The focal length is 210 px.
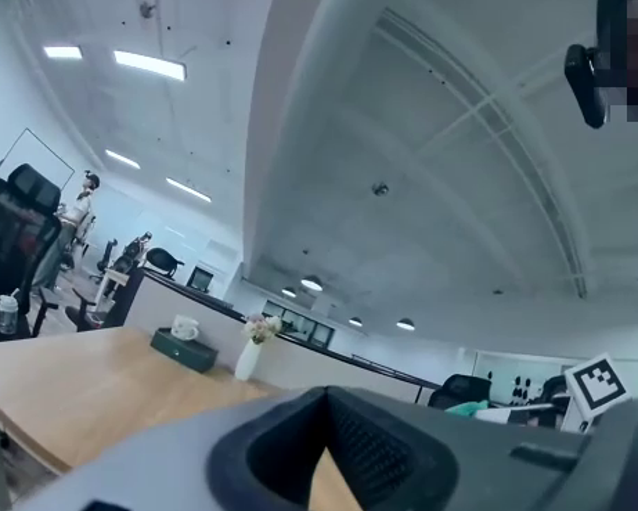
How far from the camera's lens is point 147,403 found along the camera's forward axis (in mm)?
313

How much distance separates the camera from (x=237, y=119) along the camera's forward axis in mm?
2708

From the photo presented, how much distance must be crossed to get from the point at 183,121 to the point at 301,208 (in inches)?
101.12

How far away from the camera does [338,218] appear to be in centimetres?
365.6

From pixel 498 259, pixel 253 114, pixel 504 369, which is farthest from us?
pixel 504 369

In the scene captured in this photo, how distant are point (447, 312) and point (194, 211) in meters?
6.52

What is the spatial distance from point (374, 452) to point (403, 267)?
431.6 centimetres

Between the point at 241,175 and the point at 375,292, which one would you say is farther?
the point at 375,292

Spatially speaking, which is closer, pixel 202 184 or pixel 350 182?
pixel 350 182

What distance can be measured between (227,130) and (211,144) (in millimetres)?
566

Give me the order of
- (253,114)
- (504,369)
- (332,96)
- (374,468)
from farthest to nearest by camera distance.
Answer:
(504,369) → (332,96) → (253,114) → (374,468)

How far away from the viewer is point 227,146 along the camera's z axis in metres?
3.21

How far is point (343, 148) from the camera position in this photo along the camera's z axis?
256.6 cm

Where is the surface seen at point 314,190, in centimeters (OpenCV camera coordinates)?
(-6.9, -106.0, 334.6)

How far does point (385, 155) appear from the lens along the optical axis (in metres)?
2.42

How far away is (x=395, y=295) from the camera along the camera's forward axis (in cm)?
500.7

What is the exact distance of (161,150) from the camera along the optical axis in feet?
12.01

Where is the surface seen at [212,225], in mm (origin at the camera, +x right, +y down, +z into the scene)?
(-2533, -769, 4696)

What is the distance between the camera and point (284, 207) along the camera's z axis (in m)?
3.91

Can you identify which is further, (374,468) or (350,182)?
(350,182)

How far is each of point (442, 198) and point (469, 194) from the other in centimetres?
36.3

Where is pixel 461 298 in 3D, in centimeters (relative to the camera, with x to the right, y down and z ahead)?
(318.5, 88.8, 400.7)

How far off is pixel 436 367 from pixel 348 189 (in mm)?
4774
